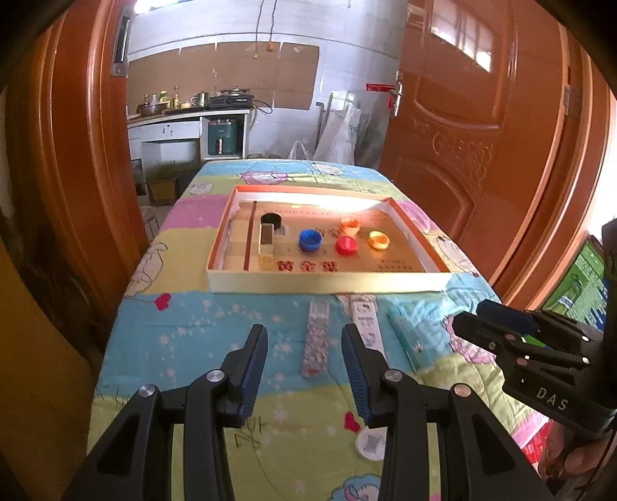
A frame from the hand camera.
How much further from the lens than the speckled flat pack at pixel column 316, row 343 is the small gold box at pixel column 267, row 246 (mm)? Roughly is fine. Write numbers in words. Eighty-six millimetres
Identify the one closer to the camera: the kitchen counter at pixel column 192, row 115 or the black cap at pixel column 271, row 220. The black cap
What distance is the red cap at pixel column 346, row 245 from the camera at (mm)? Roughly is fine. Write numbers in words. Three hundred fourteen millimetres
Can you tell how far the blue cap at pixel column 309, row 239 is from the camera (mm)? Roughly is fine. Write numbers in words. Three hundred fourteen millimetres
